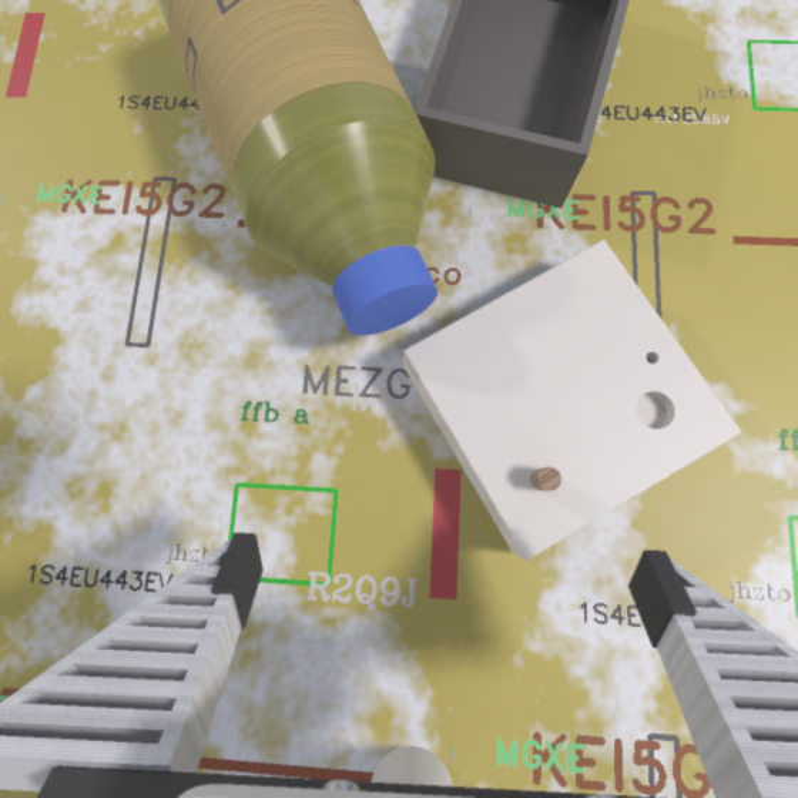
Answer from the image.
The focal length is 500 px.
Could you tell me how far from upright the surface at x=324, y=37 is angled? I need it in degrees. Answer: 71
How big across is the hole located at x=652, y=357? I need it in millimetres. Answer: 4
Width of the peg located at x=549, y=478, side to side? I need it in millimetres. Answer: 7
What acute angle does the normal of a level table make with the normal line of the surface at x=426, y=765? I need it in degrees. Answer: 90
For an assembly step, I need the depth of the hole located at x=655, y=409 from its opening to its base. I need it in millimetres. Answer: 5
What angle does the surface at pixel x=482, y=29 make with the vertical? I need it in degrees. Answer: 90
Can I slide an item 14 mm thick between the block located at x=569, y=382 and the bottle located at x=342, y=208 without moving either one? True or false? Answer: False.
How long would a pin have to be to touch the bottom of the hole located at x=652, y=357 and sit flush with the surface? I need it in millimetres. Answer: 5
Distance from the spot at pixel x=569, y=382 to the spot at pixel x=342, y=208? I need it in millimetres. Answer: 86
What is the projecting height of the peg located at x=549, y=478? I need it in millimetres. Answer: 9
